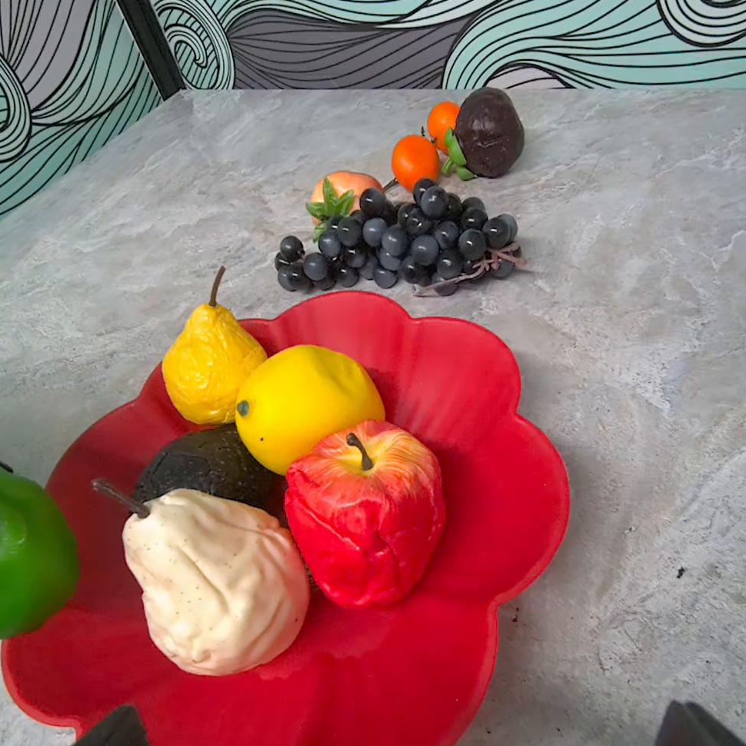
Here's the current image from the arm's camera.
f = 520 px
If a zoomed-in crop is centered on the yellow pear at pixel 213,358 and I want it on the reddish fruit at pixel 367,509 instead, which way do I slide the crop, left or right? Right
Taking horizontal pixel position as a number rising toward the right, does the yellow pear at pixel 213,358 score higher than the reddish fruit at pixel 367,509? No
